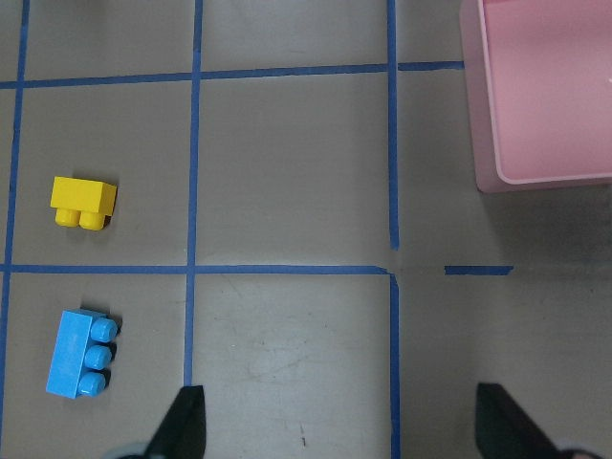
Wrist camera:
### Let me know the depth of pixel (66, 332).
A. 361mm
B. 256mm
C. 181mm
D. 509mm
D.

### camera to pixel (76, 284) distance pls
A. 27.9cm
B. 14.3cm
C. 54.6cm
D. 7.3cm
C.

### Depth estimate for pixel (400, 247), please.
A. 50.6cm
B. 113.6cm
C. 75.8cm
A.

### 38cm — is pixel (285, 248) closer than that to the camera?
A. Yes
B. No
B.

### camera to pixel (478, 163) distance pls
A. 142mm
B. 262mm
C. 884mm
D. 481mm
D.

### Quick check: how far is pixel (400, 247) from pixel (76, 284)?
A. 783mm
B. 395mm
B.

